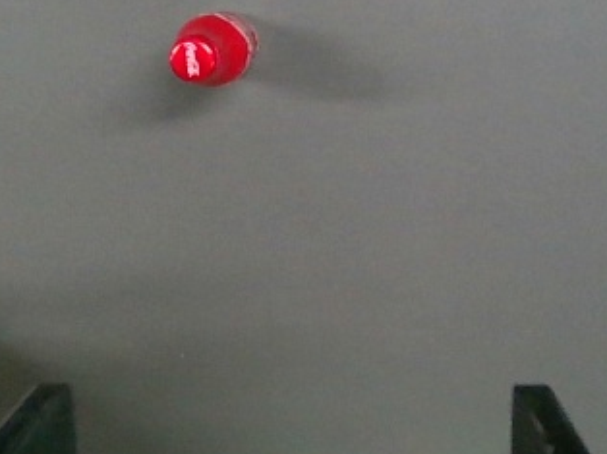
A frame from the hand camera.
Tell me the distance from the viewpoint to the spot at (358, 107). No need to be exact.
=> 25 inches.
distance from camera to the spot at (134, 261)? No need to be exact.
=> 27 inches.
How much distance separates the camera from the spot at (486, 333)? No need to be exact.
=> 27 inches.
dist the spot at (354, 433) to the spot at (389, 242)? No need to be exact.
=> 7 inches.
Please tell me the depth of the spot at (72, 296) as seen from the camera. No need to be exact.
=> 27 inches.
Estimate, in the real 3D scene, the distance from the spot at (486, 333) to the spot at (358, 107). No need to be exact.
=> 9 inches.
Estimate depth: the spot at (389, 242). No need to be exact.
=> 26 inches.
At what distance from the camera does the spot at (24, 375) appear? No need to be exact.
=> 28 inches.
